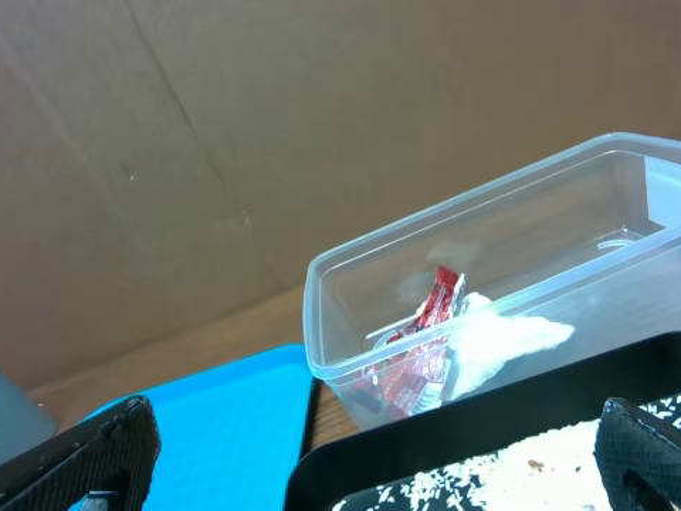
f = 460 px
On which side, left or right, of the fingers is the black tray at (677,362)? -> right
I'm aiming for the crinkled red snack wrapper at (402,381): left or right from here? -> right
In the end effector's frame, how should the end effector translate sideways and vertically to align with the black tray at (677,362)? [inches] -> right: 7.1 inches / down: 4.1 inches
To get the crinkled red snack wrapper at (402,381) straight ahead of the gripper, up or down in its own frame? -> down
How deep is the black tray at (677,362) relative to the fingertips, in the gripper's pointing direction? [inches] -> 6.0 inches
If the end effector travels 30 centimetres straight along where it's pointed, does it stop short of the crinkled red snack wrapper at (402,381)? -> nope
